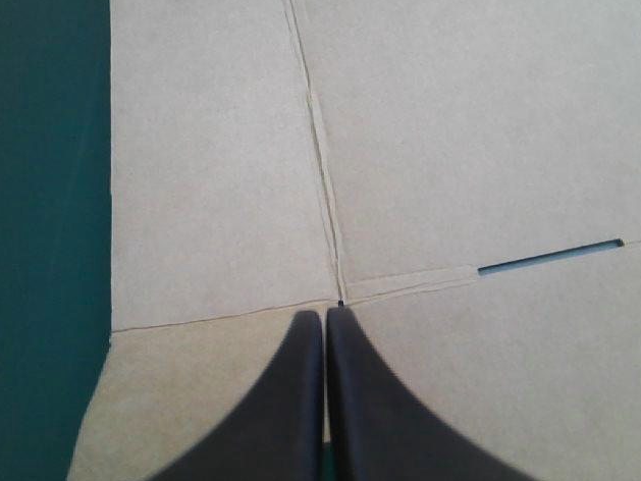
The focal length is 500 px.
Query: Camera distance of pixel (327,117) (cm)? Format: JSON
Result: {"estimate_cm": 23.7}
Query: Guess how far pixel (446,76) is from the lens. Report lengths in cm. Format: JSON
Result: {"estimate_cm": 23.3}
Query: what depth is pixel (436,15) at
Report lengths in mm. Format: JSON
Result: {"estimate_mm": 244}
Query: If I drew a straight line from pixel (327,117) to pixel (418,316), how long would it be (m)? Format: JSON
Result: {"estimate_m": 0.102}
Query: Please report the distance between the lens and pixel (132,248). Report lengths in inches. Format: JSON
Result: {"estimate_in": 9.2}
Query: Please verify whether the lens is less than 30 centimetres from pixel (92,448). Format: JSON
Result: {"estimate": true}
